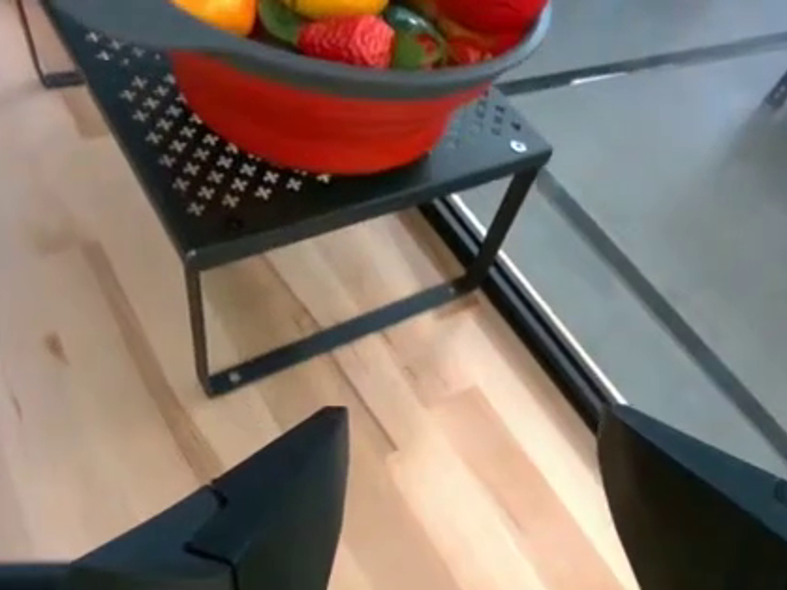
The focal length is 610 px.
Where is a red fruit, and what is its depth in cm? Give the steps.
Position in the image: (342, 38)
Endpoints: (297, 41), (391, 41)
Span in pixels = 391 − 297 = 94 px
Actual span ≈ 3.5 cm
Distance = focal length × actual span / span in pixels = 610 × 3.5 / 94 = 22.7 cm
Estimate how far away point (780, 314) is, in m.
1.873
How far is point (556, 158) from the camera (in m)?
2.018
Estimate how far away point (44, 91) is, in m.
0.463
